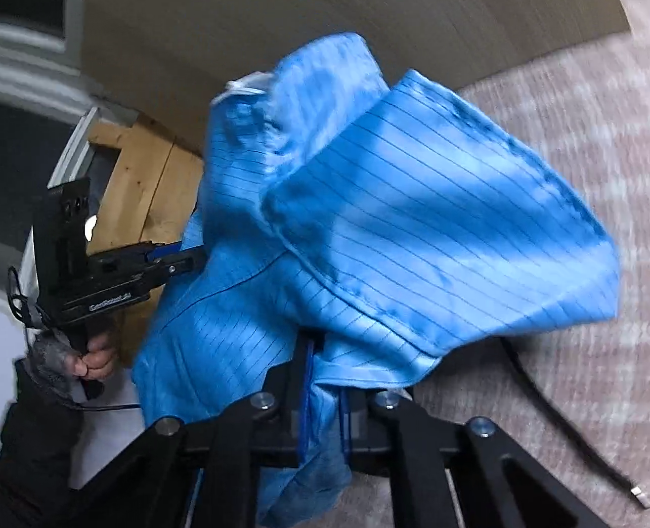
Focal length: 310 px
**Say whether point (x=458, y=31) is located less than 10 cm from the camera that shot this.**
No

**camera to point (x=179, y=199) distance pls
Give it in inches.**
Roughly 18.5 in.

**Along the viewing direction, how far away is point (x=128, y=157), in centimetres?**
It's roughly 42.7 cm from the lens.

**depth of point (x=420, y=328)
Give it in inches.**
About 3.6 in from the camera.

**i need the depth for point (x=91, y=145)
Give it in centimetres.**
Close to 42.1 cm.

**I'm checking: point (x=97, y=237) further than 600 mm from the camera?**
No

